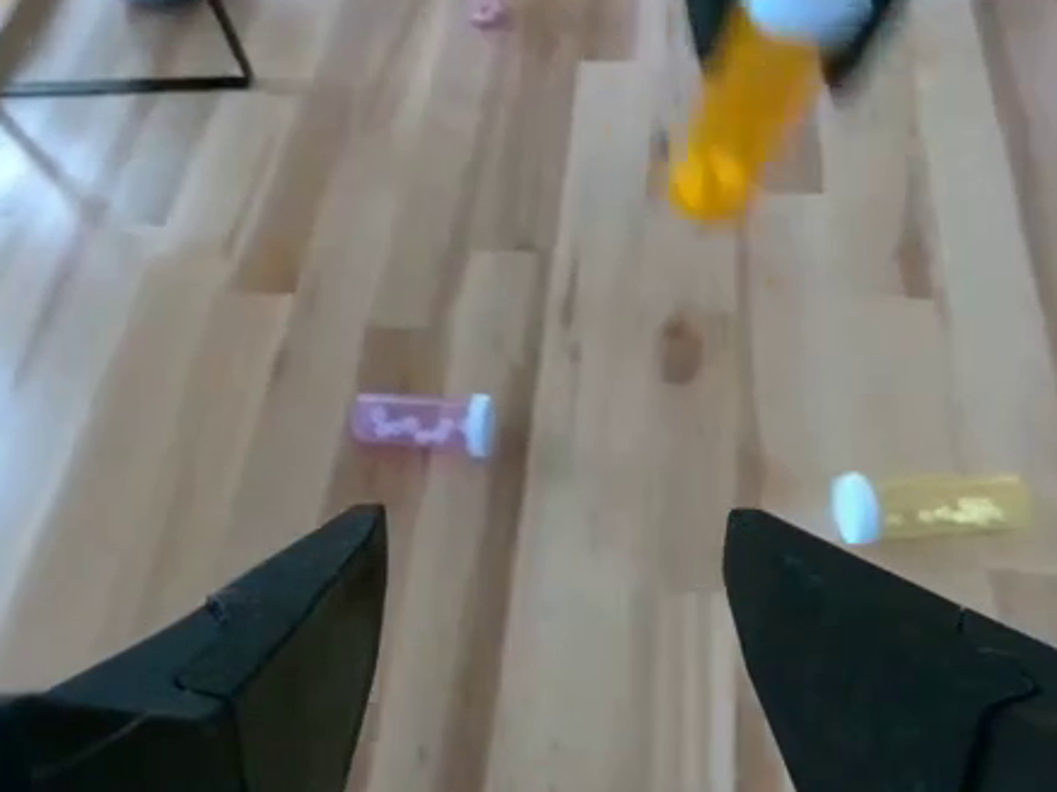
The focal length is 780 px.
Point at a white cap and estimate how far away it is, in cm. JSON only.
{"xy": [857, 503], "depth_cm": 30.1}
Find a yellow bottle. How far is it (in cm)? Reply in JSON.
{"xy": [915, 508], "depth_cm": 31.1}
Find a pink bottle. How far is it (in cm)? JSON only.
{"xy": [394, 418], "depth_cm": 35.8}
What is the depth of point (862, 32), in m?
0.184
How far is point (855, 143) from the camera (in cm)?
40.6
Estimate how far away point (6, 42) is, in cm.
30.3
